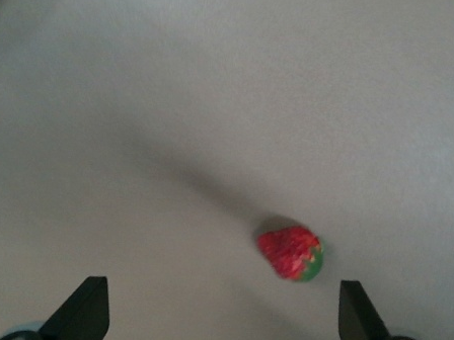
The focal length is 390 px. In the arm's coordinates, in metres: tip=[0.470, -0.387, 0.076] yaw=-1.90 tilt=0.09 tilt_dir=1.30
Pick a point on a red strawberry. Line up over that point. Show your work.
Red strawberry: at (292, 250)
Going straight down, the gripper lands at: (244, 243)
Error right in the image: about 0.028 m
Error up in the image: about 0.000 m
Image right, in the arm's axes = (cos(yaw), sin(yaw)) = (cos(-1.90), sin(-1.90)) = (-0.323, -0.946)
Image up, in the arm's axes = (-sin(yaw), cos(yaw)) = (0.946, -0.323)
Move = error right * image right + error up * image up = 0.028 * (-0.323, -0.946) + 0.000 * (0.946, -0.323) = (-0.009, -0.026) m
Goal = tip + move = (0.470, -0.387) + (-0.009, -0.026) = (0.461, -0.413) m
Distance to move = sqrt((-0.009)^2 + (-0.026)^2) = 0.028 m
Lined up before moving (within 0.02 m)? 0.028 >= 0.02, so no
